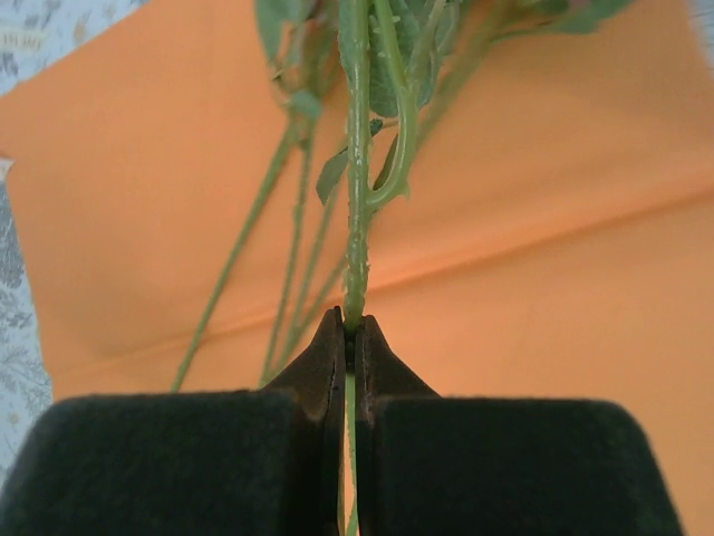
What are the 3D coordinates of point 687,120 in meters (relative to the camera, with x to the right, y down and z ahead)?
(0.181, -0.080, 0.239)

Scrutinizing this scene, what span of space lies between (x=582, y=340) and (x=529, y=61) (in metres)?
0.171

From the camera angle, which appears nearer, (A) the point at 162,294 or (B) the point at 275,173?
(B) the point at 275,173

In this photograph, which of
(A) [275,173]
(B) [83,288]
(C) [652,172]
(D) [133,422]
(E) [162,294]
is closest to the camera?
(D) [133,422]

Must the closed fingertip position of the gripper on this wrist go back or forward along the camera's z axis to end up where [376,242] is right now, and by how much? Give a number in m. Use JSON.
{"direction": "forward", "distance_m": 0.153}

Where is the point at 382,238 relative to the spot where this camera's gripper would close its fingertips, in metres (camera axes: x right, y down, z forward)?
(0.017, -0.038, 0.152)

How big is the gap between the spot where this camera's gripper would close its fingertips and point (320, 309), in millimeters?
172

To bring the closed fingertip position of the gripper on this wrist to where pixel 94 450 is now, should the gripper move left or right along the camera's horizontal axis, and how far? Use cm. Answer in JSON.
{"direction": "left", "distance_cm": 1.8}

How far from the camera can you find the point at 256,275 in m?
0.336

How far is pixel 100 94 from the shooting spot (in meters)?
0.384

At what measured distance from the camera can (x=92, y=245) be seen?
1.296ft

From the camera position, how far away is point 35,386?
0.428 m

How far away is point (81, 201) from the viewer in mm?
397

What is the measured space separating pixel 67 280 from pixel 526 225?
15.84 inches

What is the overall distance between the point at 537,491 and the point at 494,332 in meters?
0.260

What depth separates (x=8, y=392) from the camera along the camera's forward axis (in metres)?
0.442

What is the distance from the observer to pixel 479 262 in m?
0.280

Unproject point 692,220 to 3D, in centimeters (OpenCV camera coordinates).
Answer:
(18.4, -2.5, 24.0)

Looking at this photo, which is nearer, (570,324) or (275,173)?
(570,324)

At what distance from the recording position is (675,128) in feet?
0.790

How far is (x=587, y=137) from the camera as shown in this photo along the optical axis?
25.6cm

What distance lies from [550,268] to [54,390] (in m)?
0.455

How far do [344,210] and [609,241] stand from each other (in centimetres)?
16.8

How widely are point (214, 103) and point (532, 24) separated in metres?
0.234

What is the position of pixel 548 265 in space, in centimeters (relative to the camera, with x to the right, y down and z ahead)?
(11.5, -0.1, 26.6)

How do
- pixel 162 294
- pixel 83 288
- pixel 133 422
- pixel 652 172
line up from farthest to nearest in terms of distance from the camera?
pixel 83 288, pixel 162 294, pixel 652 172, pixel 133 422
